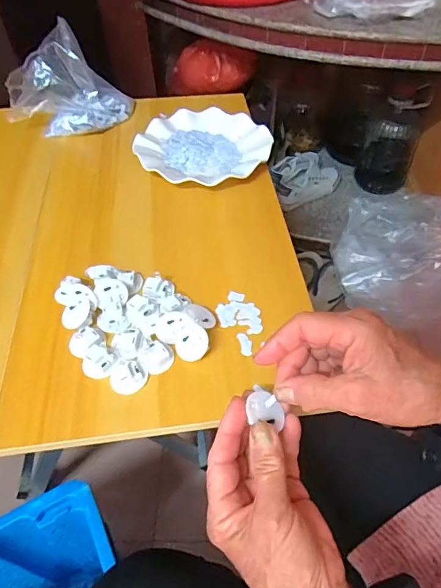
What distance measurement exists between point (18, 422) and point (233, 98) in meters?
0.636

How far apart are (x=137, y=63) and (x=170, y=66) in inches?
4.06

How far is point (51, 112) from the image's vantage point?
2.209ft

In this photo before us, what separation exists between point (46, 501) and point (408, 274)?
0.878m

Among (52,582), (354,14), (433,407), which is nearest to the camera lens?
(433,407)

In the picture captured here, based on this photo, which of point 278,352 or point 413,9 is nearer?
point 278,352

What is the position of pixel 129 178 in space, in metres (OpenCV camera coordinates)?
(-0.118, -0.151, 0.585)

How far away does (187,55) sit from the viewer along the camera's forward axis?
1178 mm

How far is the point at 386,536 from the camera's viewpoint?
43.4cm

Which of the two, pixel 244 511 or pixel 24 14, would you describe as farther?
pixel 24 14

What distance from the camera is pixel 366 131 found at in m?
1.377

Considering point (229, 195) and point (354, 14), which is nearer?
point (229, 195)

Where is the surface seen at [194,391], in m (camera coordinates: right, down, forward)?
(-0.022, 0.087, 0.394)

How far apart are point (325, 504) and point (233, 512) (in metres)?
0.246

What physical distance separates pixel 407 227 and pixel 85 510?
0.990 meters

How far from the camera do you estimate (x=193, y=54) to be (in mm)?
1161

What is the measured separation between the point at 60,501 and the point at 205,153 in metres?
0.500

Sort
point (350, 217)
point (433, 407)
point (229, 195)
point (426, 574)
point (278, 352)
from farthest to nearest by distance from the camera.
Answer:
point (350, 217) → point (229, 195) → point (426, 574) → point (278, 352) → point (433, 407)

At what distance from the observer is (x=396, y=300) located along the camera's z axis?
1014 millimetres

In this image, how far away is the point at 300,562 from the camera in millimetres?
261

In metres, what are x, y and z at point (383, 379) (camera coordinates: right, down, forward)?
(0.105, 0.055, 0.274)

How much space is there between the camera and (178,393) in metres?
0.393

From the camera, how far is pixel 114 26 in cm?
127.0
